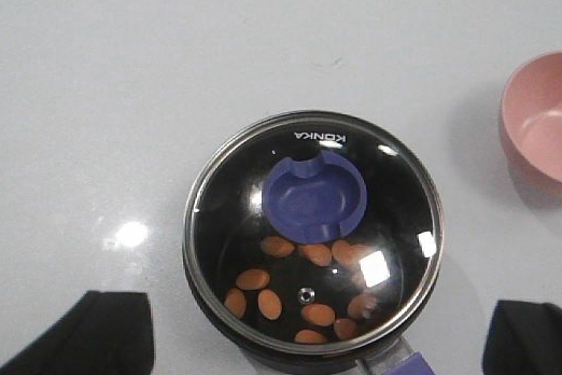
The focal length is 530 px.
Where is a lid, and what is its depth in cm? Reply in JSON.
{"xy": [329, 203], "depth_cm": 30.1}
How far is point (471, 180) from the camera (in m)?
0.453
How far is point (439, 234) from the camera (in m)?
0.333
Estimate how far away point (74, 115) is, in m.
0.480
